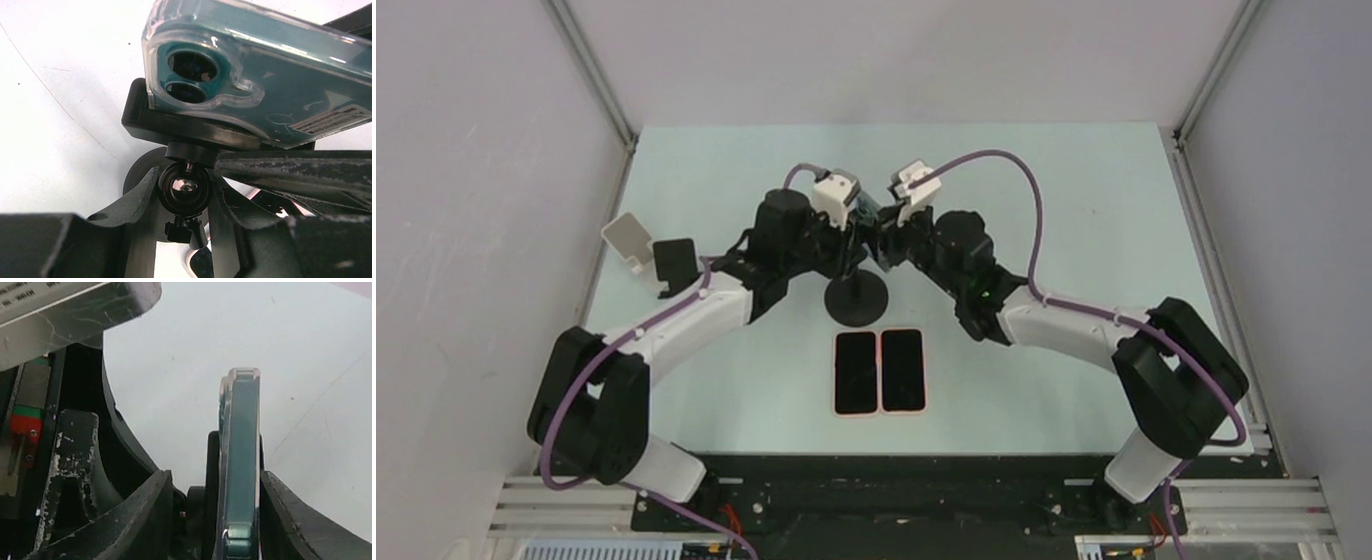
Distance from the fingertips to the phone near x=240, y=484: 0.024m.
